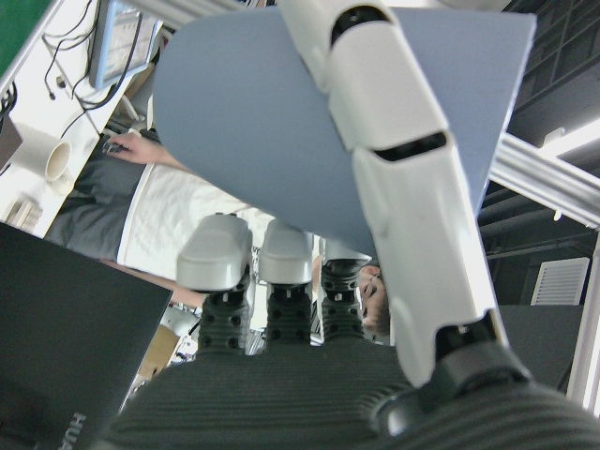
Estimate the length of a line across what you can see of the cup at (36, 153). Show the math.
True size ≈ 7.4 cm
Edge pixels: (30, 170), (45, 134)
Apparent size = √((45 − 30)² + (170 − 134)²) = 39 px
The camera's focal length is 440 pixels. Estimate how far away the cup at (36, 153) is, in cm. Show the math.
Distance from the camera = focal length × true size / apparent size = 440 × 7.4 / 39 = 83.5 cm
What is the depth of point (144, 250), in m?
1.236
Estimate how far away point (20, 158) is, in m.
0.797
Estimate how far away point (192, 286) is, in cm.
14.4
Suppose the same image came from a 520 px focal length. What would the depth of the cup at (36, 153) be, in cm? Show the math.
Distance from the camera = focal length × true size / apparent size = 520 × 7.4 / 39 = 98.7 cm
